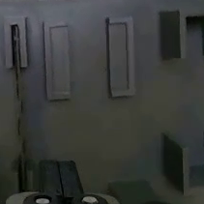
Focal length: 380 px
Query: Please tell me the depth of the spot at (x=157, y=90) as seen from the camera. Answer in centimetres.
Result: 30.3 cm.
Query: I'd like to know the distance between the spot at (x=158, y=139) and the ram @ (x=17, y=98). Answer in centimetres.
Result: 11.3 cm.
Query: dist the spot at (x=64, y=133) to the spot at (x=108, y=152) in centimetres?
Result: 3.7 cm.
